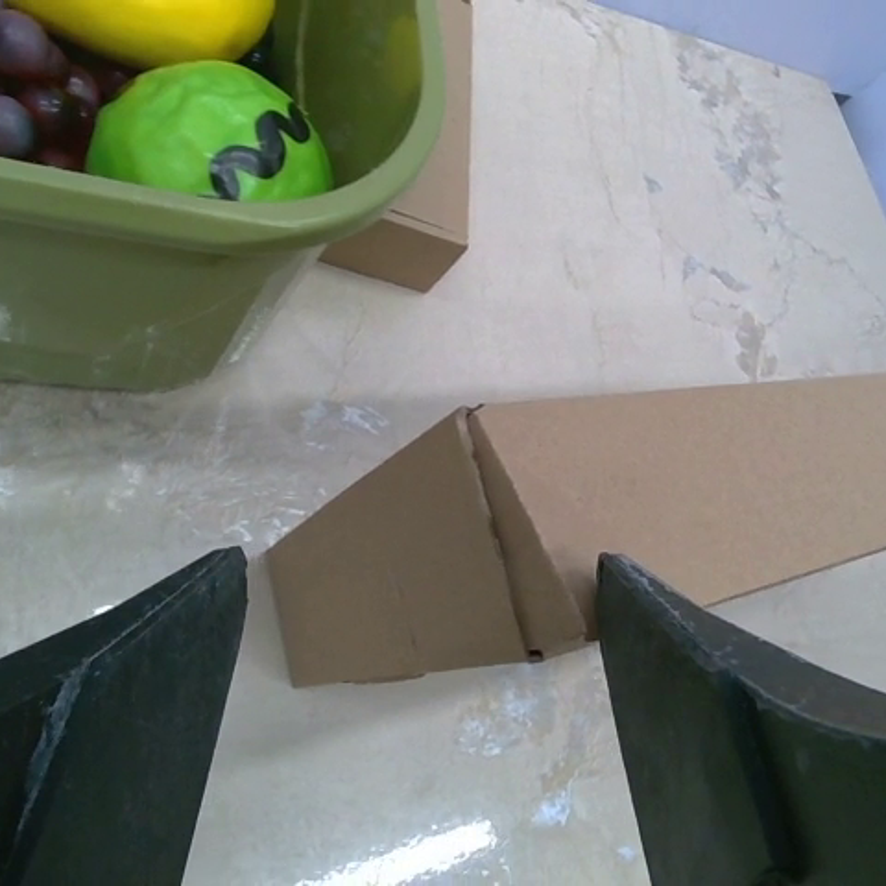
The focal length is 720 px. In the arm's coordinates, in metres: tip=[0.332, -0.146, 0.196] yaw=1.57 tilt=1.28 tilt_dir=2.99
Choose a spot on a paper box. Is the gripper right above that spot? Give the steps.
Paper box: at (453, 562)
Going straight down, the gripper lands at: (238, 664)
Gap right in the image ≈ 0.023 m
Gap up in the image ≈ 0.011 m
Image right, in the arm's axes = (cos(yaw), sin(yaw)) = (cos(1.57), sin(1.57)) = (0.001, 1.000)
Image up, in the arm's axes = (-sin(yaw), cos(yaw)) = (-1.000, 0.001)
Move = gap right × image right + gap up × image up = 0.023 × (0.001, 1.000) + 0.011 × (-1.000, 0.001) = (-0.011, 0.023) m
New position = tip + move = (0.332, -0.146) + (-0.011, 0.023) = (0.321, -0.123) m
Length of the move = √((-0.011)² + 0.023²) = 0.025 m
Lined up (within 0.02 m)? 0.025 ≥ 0.02, so no
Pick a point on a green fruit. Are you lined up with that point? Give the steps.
Green fruit: at (198, 128)
Going straight down, the gripper lands at: (238, 664)
Gap right in the image ≈ -0.055 m
Gap up in the image ≈ 0.140 m
Image right, in the arm's axes = (cos(yaw), sin(yaw)) = (cos(1.57), sin(1.57)) = (0.001, 1.000)
Image up, in the arm's axes = (-sin(yaw), cos(yaw)) = (-1.000, 0.001)
Move = gap right × image right + gap up × image up = -0.055 × (0.001, 1.000) + 0.140 × (-1.000, 0.001) = (-0.140, -0.055) m
New position = tip + move = (0.332, -0.146) + (-0.140, -0.055) = (0.192, -0.201) m
Length of the move = √((-0.140)² + (-0.055)²) = 0.150 m
Lined up (within 0.02 m)? 0.150 ≥ 0.02, so no
